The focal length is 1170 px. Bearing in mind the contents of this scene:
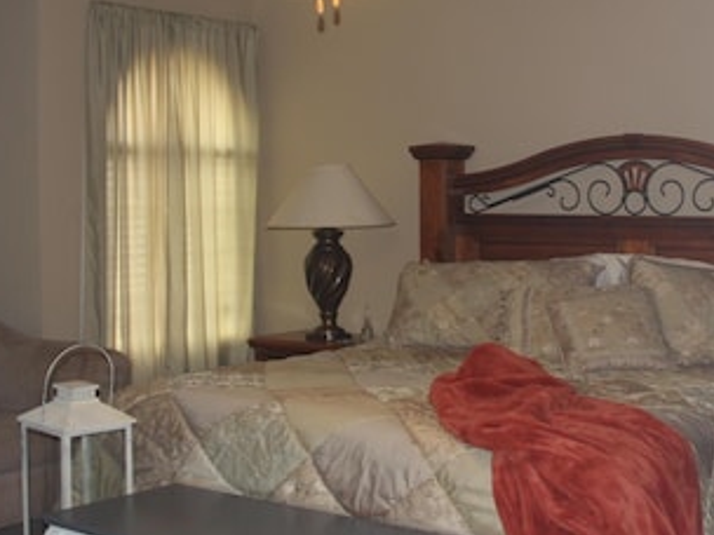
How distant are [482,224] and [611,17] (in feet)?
3.76

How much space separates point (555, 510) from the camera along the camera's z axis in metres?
2.95

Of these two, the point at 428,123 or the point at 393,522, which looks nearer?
the point at 393,522

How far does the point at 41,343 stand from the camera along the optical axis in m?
5.25

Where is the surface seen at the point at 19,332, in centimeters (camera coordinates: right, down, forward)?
(-158, 30, 564)

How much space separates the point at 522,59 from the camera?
5546 millimetres

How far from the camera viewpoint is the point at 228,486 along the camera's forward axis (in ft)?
12.0

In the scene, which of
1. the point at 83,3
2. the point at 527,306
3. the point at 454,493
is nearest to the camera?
the point at 454,493

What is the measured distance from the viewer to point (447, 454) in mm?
3198

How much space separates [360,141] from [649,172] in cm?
165

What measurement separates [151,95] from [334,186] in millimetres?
1093

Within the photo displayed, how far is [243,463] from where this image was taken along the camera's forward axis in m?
3.62

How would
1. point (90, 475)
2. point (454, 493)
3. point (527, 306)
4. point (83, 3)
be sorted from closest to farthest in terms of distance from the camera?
point (454, 493)
point (90, 475)
point (527, 306)
point (83, 3)

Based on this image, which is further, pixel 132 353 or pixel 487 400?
pixel 132 353

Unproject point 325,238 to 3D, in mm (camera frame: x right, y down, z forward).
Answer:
(-153, -145, 5764)

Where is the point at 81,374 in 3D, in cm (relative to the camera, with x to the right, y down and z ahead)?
(-116, 45, 503)

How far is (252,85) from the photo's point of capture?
6.42 meters

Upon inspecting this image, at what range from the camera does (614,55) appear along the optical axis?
5257mm

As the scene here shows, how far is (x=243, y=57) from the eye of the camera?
6378 millimetres

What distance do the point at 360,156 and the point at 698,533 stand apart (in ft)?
11.2

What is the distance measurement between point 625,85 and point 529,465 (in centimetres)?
269

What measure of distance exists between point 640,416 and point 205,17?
3.77 meters
